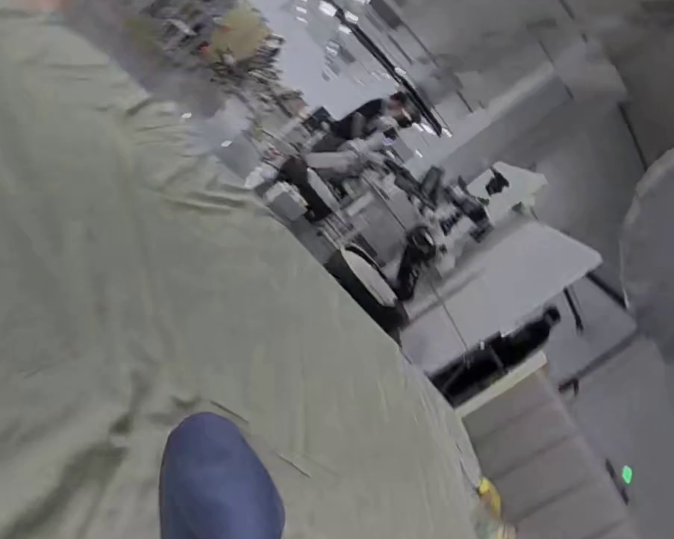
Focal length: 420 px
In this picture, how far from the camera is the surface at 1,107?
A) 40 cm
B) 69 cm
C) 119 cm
A
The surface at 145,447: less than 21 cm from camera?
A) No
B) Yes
A
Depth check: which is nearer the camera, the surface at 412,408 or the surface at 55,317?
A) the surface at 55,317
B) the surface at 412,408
A
